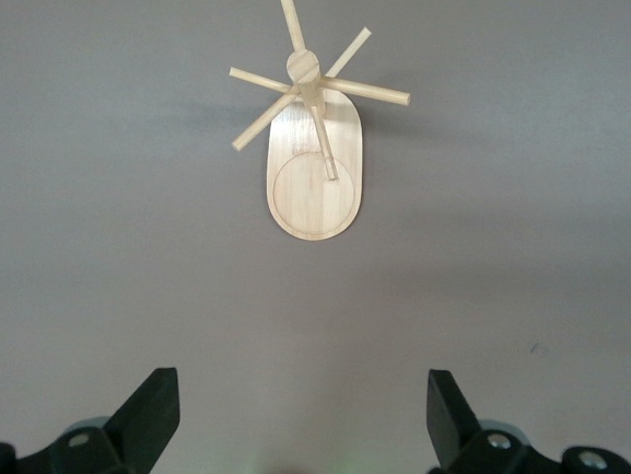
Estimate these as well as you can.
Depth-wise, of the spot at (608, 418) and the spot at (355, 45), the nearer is the spot at (355, 45).
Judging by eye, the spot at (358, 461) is 28 inches from the camera.
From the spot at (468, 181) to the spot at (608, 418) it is 18 inches.
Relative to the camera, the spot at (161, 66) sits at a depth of 24 inches.
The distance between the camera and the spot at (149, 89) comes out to 24 inches.
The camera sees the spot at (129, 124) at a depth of 24 inches.
